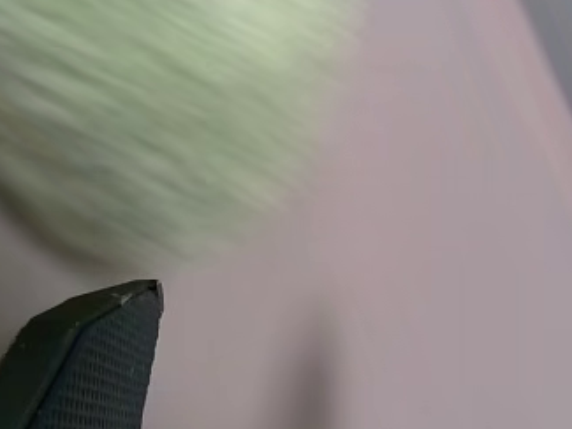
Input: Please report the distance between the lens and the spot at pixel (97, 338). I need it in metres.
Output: I'd say 0.08 m.
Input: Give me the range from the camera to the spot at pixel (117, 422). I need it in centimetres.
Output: The camera is 8 cm from the spot at pixel (117, 422).
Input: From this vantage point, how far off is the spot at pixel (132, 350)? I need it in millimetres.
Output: It's roughly 91 mm from the lens.
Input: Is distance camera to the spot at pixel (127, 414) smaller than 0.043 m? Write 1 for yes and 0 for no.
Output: 0
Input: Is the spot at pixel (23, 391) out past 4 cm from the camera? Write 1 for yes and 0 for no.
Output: 1
